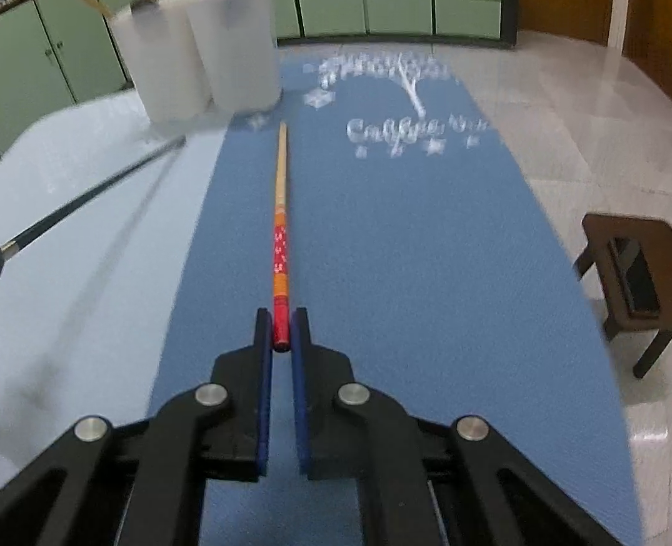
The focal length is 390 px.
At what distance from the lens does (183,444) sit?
60mm

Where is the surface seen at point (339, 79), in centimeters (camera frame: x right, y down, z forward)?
(0.8, -19.6, 35.8)

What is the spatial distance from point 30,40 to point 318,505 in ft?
6.008

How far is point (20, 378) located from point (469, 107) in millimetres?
400

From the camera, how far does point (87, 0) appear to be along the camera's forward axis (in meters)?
0.215

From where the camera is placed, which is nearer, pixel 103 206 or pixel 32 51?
pixel 103 206

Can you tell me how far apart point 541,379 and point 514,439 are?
0.104 ft

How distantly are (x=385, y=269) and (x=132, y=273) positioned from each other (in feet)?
0.497

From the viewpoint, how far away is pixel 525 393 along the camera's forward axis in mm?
154

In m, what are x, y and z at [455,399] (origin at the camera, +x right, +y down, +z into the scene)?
(0.053, 0.056, 0.157)

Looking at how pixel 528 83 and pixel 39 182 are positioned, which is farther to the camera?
pixel 528 83

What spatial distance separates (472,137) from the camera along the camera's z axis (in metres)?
0.277

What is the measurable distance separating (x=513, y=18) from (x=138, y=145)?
206.3cm

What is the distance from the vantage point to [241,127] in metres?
0.312

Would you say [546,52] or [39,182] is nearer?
[39,182]

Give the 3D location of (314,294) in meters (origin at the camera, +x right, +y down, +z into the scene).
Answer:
(-0.011, 0.011, 0.198)

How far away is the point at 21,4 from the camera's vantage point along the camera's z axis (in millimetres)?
862

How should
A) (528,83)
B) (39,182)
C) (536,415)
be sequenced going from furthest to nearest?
1. (528,83)
2. (39,182)
3. (536,415)

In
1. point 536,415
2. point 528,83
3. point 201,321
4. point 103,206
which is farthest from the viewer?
point 528,83

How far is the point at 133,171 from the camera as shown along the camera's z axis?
0.927ft

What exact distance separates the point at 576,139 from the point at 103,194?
145.1 centimetres

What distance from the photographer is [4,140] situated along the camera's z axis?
103.1 centimetres

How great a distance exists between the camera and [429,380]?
0.536 feet
